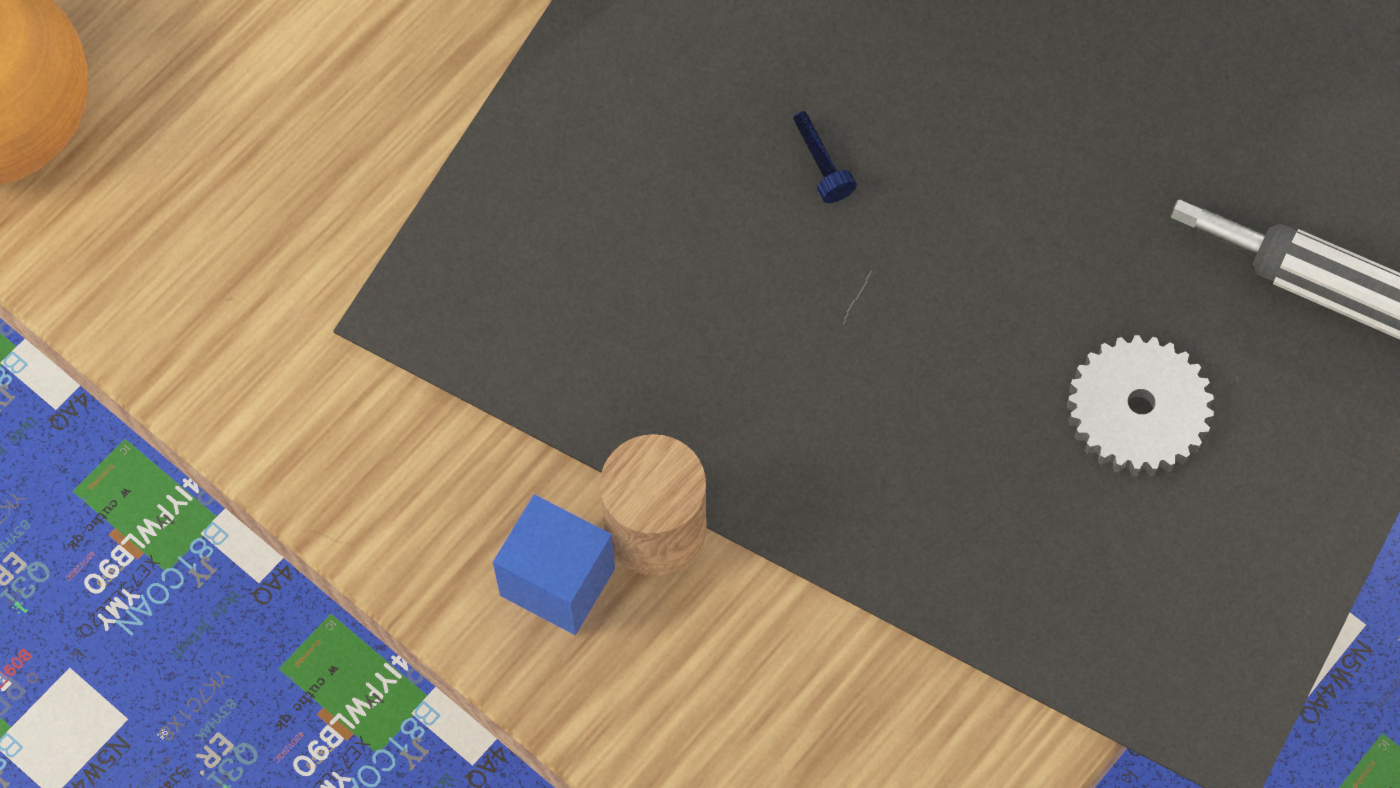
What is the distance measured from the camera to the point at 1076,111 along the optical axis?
1.13 m

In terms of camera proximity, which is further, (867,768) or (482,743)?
(482,743)

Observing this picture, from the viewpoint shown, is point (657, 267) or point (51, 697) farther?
point (51, 697)

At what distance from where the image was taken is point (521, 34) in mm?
1146

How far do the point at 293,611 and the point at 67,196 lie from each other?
60.7 centimetres

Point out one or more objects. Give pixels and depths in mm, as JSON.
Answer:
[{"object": "cylinder", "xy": [654, 504], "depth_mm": 1020}, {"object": "block", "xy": [554, 564], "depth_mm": 1022}]

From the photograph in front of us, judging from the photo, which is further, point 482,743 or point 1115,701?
point 482,743

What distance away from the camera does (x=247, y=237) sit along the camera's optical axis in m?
1.11

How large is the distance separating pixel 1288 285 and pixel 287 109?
38.9 cm

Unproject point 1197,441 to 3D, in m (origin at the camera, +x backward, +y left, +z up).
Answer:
(-1.068, -0.182, -0.017)

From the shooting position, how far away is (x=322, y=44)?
1145mm

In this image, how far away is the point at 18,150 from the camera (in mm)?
1077

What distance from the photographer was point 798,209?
111.4 cm

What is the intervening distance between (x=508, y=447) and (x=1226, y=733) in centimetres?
28.0

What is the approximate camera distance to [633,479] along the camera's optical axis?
102.3 cm

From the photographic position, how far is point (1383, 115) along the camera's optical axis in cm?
112.8

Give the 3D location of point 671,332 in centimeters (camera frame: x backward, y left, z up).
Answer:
(-109.4, 1.1, 2.3)

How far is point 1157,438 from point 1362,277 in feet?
0.32
